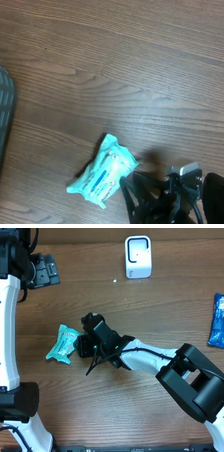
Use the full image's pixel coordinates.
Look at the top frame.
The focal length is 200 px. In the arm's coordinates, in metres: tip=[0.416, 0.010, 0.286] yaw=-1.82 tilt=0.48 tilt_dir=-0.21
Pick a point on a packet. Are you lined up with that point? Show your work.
Packet: pixel (105, 171)
Going straight down, the gripper lands at: (96, 133)
Offset right in the image ≈ 0.017 m
Offset up in the image ≈ -0.063 m
Image right, in the arm's axes = (cos(yaw), sin(yaw)) = (cos(-1.82), sin(-1.82)) = (-0.247, -0.969)
Image up, in the arm's axes = (-sin(yaw), cos(yaw)) = (0.969, -0.247)
Move = offset right × image right + offset up × image up = 0.017 × (-0.247, -0.969) + (-0.063) × (0.969, -0.247) = (-0.065, -0.001) m
Target = tip + move = (0.416, 0.010) + (-0.065, -0.001) = (0.351, 0.009) m
Length of the move = √((-0.065)² + (-0.001)²) = 0.065 m
Lined up (within 0.02 m)? 0.065 ≥ 0.02, so no
